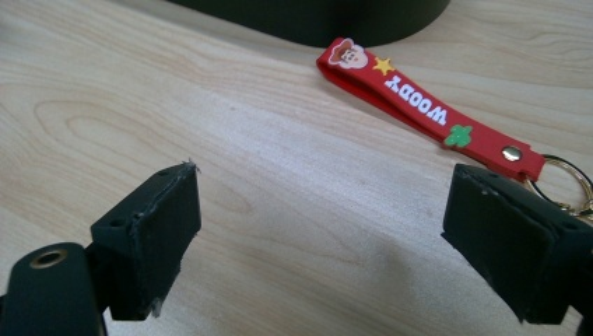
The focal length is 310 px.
Input: At what distance from the camera does the spot at (565, 33) appear (cm)? Round it. Reply in plain English.
Output: That's 17 cm.
Input: At what distance from the camera does the red strap keychain seen at (427, 111) appear (cm)? Round it. Reply in plain English.
Output: That's 14 cm.
Input: At what distance from the camera does the spot at (88, 108) appear (cm)? Round it. Reply in plain English.
Output: That's 15 cm.
Input: At what distance from the camera does the spot at (378, 249) appear (cm)? Round it. Reply in plain English.
Output: That's 12 cm.
